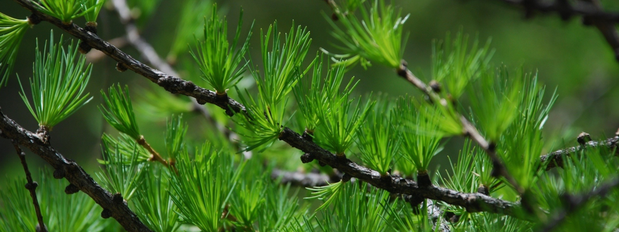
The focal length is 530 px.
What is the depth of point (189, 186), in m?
0.255
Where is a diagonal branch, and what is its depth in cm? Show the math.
Location: (466, 128)
Opposite edges: (400, 64), (524, 191)
Size in pixels = √((524 − 400)² + (191 − 64)²) = 177 px
True size ≈ 7.0 cm
Depth = focal length × true size ÷ size in pixels = 530 × 7.0 ÷ 177 = 21.0 cm
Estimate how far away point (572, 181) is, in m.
0.210
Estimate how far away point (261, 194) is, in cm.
30.3
